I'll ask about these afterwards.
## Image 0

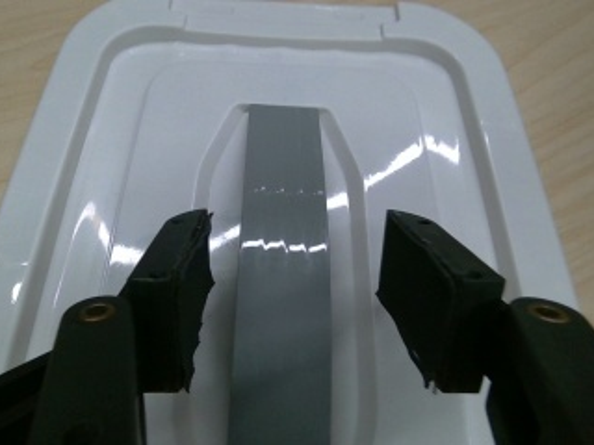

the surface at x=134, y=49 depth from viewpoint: 0.156 m
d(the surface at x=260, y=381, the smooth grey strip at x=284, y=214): 0.047 m
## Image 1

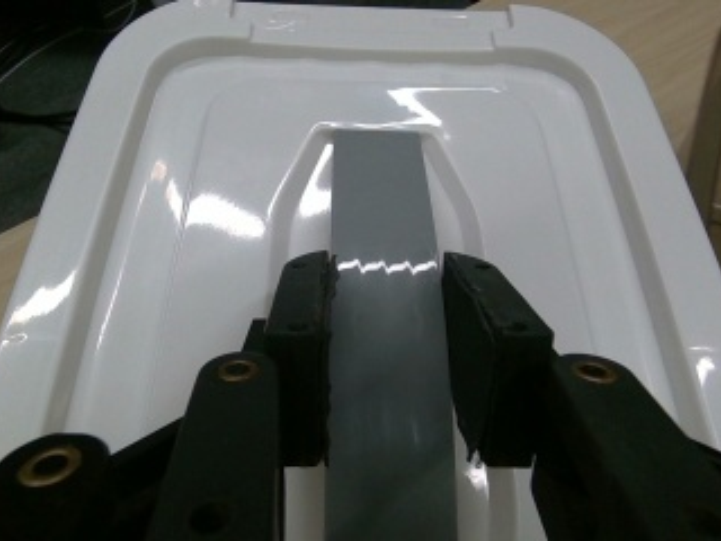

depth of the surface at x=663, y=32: 0.448 m
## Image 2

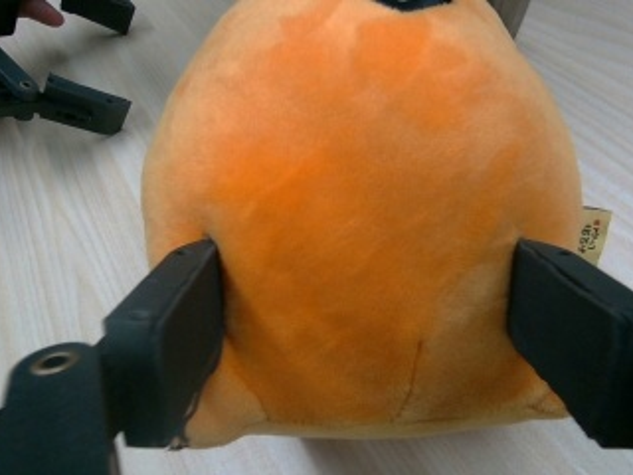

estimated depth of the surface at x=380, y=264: 0.080 m
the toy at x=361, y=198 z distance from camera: 0.079 m
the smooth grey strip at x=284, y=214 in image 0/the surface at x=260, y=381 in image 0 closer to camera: the surface at x=260, y=381 in image 0
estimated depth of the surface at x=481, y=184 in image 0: 0.147 m
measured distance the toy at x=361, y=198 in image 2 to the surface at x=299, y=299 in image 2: 0.022 m
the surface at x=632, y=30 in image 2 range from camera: 0.224 m
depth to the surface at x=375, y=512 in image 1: 0.082 m
